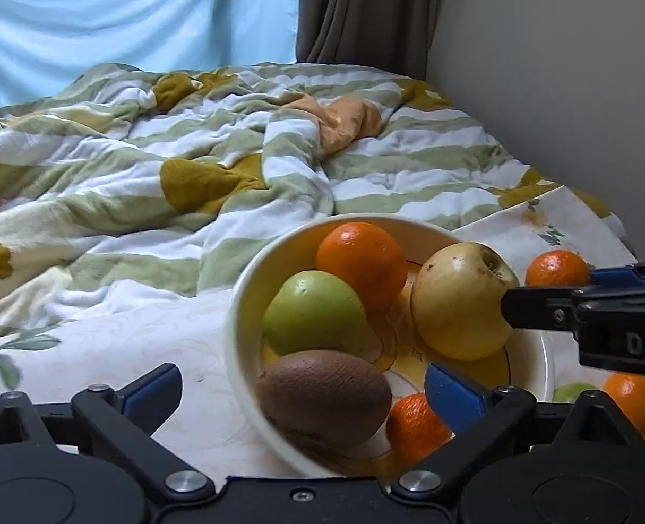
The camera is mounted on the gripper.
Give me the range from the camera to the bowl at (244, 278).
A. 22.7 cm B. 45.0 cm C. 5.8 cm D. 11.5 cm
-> A
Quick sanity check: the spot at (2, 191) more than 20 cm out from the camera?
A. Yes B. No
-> A
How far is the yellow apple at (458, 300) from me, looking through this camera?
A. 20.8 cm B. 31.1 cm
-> A
